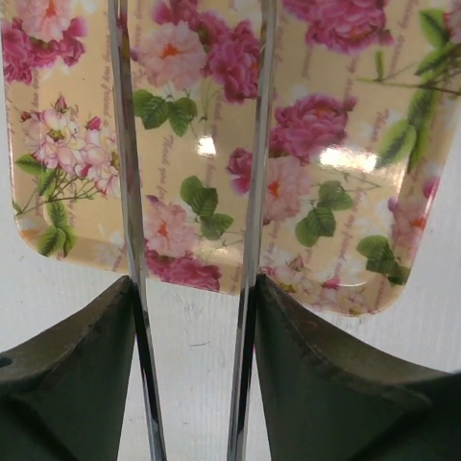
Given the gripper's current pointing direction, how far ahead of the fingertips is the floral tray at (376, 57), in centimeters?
9.5cm
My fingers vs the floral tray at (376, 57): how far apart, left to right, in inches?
3.2in to the right
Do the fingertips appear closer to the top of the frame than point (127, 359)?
yes
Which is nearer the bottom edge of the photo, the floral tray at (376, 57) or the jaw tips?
the jaw tips
